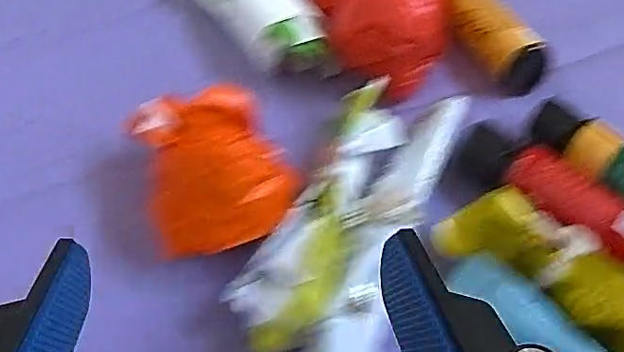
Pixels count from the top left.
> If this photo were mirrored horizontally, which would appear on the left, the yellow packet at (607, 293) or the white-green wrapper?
The yellow packet
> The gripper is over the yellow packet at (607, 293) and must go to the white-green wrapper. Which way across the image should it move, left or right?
Left
